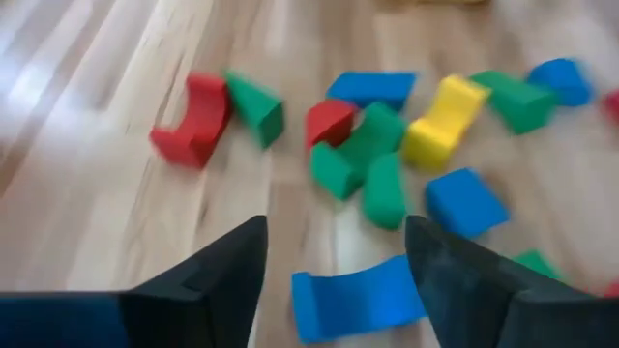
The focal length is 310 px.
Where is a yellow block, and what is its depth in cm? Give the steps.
Pixel: (444, 122)
Endpoints: (414, 166), (467, 80)
Apparent size = sqrt((467 - 414)**2 + (166 - 80)**2) = 101 px
Physical size ~ 6.7 cm
Depth = focal length * physical size / apparent size = 310 * 6.7 / 101 = 20.6 cm
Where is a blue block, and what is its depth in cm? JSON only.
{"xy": [357, 296], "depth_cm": 16.6}
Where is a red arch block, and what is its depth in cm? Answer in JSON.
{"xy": [193, 122], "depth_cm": 22.5}
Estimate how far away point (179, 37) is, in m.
0.288
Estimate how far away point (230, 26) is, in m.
0.296
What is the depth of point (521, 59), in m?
0.271
